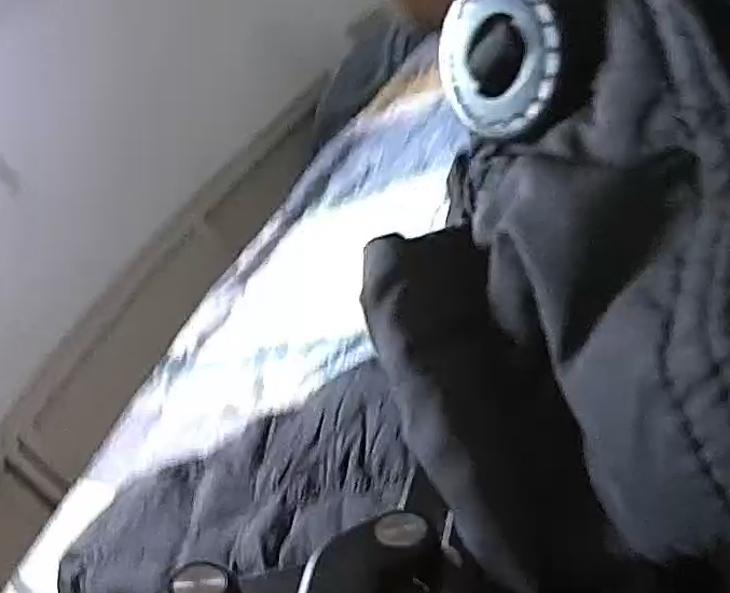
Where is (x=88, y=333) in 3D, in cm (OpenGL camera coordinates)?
(-68.8, -10.3, -153.3)

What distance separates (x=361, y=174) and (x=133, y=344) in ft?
2.62

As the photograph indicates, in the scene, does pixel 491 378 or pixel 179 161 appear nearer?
pixel 491 378

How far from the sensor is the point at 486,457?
0.09 m

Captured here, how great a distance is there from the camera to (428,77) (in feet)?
4.83

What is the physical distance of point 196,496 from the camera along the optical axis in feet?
1.95

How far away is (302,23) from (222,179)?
0.68 metres

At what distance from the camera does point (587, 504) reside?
0.269 feet

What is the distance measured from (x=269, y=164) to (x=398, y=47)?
54.9cm

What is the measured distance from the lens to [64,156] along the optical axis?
60.77 inches

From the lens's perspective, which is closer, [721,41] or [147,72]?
[721,41]

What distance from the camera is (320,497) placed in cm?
47.4

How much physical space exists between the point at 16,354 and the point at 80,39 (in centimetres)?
82.2

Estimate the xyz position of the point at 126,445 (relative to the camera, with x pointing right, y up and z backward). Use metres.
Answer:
(-0.367, -0.224, -0.936)

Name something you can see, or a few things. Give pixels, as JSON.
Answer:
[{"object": "cuff", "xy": [664, 257]}]

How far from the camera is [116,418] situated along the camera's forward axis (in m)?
1.54

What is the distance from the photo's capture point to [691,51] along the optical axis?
69mm

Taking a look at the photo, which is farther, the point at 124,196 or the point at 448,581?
the point at 124,196
